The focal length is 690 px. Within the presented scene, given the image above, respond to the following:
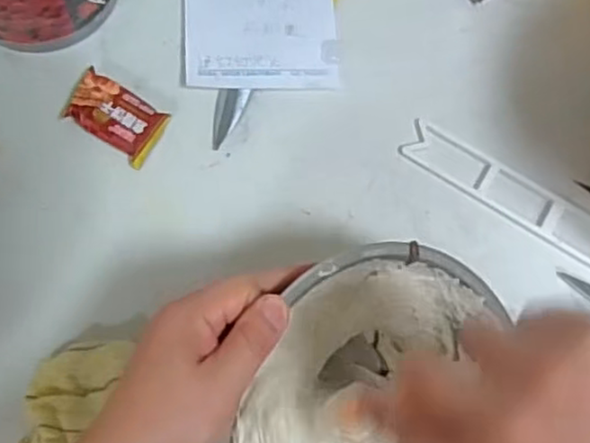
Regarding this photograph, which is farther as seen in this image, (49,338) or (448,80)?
(448,80)

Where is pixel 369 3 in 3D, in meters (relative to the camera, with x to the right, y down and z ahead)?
(0.065, -0.192, 0.604)

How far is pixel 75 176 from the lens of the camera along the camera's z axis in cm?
54.7

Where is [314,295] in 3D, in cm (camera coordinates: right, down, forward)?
(1.0, 4.4, 42.8)

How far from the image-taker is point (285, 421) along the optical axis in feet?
1.267

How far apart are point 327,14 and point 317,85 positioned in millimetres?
64

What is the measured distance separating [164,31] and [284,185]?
17.0cm

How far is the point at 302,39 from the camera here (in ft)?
1.909

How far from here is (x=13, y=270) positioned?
0.520m

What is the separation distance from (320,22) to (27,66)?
0.256m

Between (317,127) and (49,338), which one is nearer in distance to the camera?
(49,338)

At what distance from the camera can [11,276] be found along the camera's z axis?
1.702 ft

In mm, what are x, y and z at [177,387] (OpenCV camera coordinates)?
(-62, 86, 365)

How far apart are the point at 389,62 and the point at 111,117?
9.53 inches

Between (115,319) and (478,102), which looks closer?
(115,319)

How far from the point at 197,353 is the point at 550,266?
0.328 m

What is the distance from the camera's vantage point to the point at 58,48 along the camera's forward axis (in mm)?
562

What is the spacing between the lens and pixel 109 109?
1.780 ft

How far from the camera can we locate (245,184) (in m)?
0.570

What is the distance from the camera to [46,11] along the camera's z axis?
48.7cm

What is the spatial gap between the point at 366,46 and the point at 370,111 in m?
0.059
